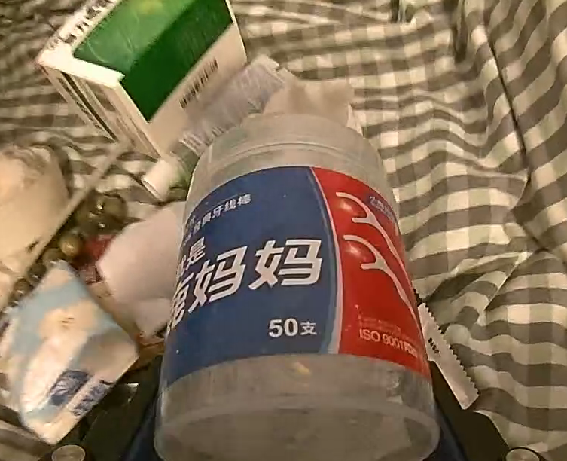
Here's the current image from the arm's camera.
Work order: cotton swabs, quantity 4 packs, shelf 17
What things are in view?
A clear plastic tub with a blue and red label, a green and white box, a tube, beads, a light blue packet and some crumpled white tissue lie on a checked cloth.
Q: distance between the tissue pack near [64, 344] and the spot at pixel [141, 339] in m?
0.029m
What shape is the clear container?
Roughly cylindrical
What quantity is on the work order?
The work order lists a quantity of 4 packs.
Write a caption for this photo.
A labelled plastic container held over a cluttered checked cloth.
